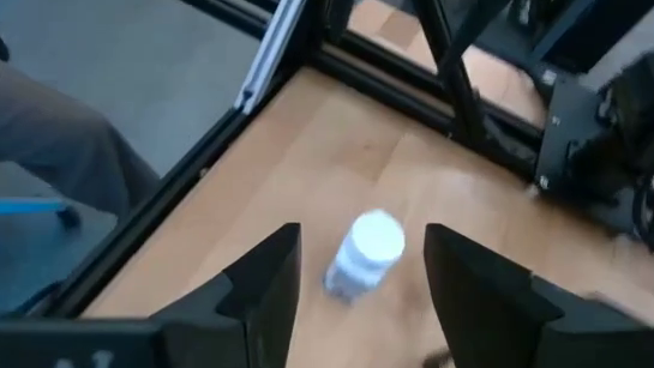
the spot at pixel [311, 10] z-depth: 416 mm
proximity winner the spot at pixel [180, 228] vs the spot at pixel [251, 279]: The spot at pixel [251, 279]
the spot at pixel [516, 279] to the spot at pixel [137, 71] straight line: 1506 mm
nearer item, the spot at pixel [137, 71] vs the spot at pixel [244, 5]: The spot at pixel [244, 5]
